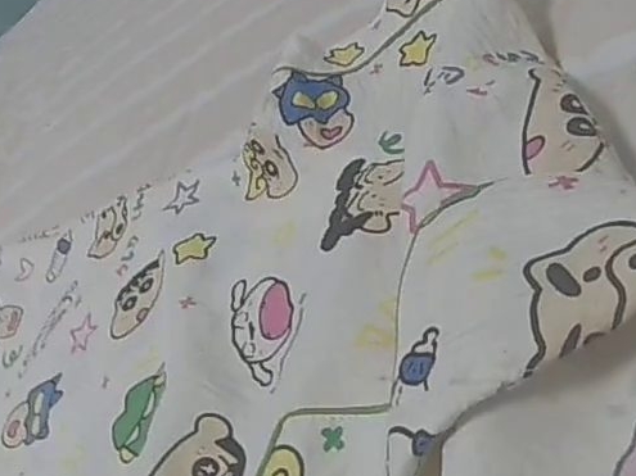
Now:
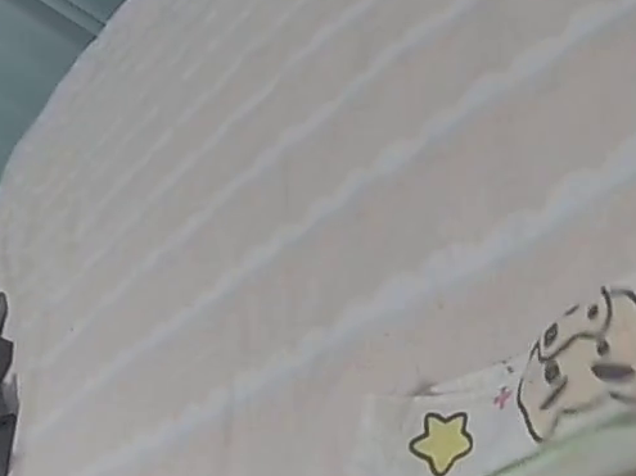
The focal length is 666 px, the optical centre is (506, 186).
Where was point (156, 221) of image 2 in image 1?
[145, 39]
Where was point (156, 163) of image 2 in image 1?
[150, 8]
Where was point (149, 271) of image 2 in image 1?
[133, 68]
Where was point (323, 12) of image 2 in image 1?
out of view
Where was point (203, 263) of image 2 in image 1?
[184, 49]
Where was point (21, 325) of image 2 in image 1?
out of view
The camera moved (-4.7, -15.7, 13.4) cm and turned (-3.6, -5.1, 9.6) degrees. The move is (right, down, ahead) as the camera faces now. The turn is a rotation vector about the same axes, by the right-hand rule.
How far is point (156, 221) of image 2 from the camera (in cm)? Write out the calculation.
In image 1: (145, 39)
Lens distortion: too large to triangulate
Depth ≈ 50.2 cm
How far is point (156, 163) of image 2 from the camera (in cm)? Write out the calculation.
In image 1: (150, 8)
Lens distortion: too large to triangulate
Depth ≈ 56.7 cm
